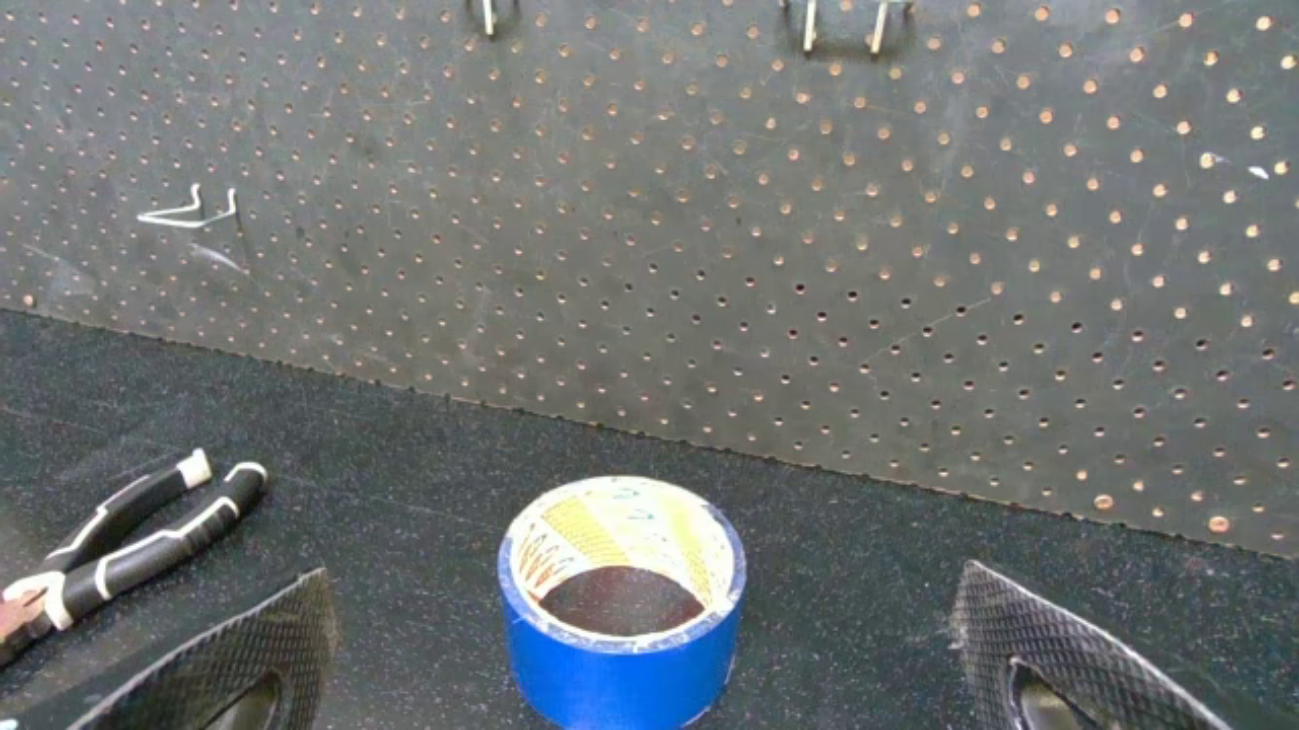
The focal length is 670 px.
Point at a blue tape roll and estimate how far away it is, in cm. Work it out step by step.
Position in the image: (638, 682)
Opposite edges: (504, 603), (741, 603)
Apparent size = 741 − 504 = 237 px
Actual size ≈ 8.5 cm
Depth = focal length × actual size / apparent size = 670 × 8.5 / 237 = 24.0 cm
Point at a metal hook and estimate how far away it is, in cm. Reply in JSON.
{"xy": [155, 215], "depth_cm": 43.2}
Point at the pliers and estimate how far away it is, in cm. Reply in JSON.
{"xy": [84, 574], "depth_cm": 28.0}
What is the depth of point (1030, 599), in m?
0.08
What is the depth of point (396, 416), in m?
0.41
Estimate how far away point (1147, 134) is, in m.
0.27
